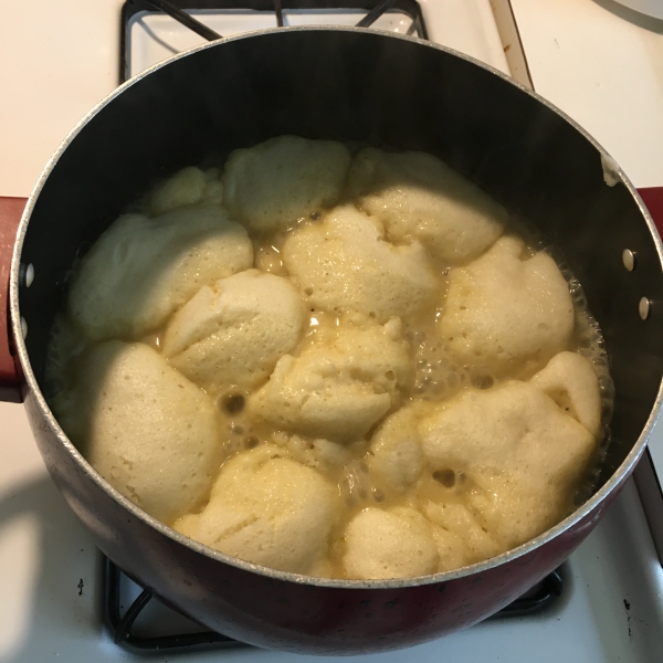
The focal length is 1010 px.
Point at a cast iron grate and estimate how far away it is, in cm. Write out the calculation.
Location: (217, 640)
Edges: (107, 623), (558, 597)
Size in pixels = √((558 - 107)² + (623 - 597)²) = 452 px
Physical size ≈ 18.8 cm
Depth = focal length · physical size / size in pixels = 1010 · 18.8 / 452 = 42.0 cm
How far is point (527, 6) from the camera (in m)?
0.587
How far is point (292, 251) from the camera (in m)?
0.485
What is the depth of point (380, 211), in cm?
49.6
